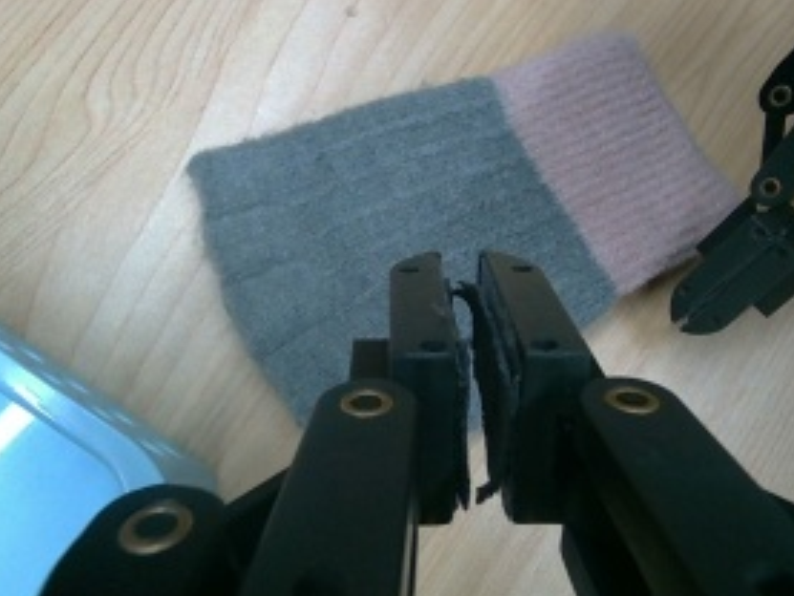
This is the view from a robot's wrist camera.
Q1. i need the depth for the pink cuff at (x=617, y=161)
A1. roughly 206 millimeters

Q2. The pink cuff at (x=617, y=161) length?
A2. roughly 82 millimeters

